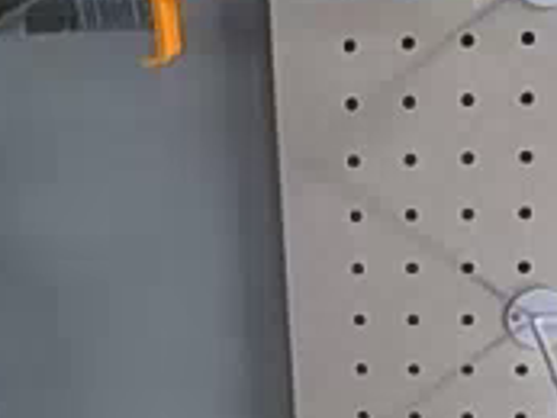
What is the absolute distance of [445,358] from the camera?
0.373 m

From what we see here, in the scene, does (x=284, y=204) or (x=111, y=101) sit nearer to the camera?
(x=284, y=204)

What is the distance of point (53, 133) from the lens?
0.418m

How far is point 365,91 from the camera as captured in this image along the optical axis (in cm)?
35.0

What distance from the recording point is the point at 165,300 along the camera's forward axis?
42.9 centimetres

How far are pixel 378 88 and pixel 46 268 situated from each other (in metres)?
0.233

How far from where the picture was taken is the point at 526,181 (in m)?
0.345

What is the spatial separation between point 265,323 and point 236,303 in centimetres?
2.1

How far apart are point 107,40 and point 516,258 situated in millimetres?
253

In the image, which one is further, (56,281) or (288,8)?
(56,281)

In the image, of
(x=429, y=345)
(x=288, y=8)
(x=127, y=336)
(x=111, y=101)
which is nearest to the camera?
(x=288, y=8)

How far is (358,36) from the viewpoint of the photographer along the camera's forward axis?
0.345 m

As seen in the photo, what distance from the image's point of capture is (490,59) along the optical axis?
0.335m

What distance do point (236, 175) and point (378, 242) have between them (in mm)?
92

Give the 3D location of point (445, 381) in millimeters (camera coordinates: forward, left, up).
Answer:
(376, -92, -95)

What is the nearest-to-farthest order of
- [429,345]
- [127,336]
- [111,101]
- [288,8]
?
[288,8]
[429,345]
[111,101]
[127,336]

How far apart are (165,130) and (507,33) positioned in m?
0.193

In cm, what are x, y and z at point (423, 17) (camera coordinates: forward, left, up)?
(33.7, -7.1, 9.4)

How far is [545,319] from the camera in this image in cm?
35.4

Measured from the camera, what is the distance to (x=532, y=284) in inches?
13.99

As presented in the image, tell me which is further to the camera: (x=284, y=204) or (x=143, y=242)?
(x=143, y=242)

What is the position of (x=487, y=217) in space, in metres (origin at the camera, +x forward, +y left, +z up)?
(0.352, -0.108, -0.004)
